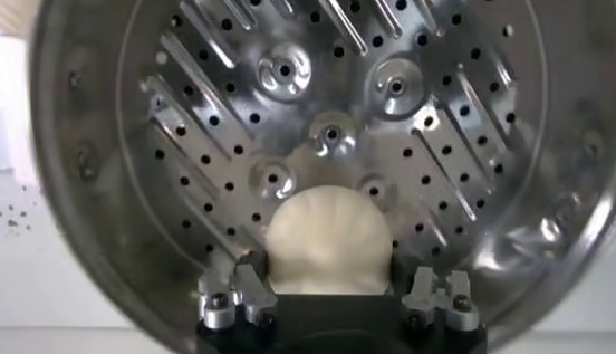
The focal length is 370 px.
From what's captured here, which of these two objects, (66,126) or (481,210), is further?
(481,210)

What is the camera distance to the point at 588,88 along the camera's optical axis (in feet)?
0.634

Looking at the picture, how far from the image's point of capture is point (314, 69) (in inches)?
8.90

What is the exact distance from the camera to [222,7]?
214 millimetres

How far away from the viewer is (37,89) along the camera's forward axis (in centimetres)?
16.9

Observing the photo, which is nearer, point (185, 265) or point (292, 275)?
point (292, 275)

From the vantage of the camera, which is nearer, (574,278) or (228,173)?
(574,278)

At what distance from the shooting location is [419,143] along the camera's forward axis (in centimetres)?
24.3

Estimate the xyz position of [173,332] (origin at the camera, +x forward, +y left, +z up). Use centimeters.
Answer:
(21.8, 8.0, -9.2)

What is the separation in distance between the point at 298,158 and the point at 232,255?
0.093 meters

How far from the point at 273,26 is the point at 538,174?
19.3cm

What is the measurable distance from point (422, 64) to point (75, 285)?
1.568 ft

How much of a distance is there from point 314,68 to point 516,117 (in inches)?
5.29

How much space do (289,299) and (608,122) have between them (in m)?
0.186

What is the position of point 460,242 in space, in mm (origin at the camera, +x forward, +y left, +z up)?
(265, -111, -48)

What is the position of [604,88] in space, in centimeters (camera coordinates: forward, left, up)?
(18.3, -15.1, 4.5)

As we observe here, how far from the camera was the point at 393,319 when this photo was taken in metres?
0.147

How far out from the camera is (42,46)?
0.162 m

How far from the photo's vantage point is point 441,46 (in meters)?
0.220

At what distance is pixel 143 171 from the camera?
239 mm

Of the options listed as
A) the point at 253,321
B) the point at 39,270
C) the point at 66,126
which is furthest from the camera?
the point at 39,270

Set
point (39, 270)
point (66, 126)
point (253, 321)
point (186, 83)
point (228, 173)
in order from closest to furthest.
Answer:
1. point (253, 321)
2. point (66, 126)
3. point (186, 83)
4. point (228, 173)
5. point (39, 270)

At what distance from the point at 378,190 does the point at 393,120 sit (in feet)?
0.164
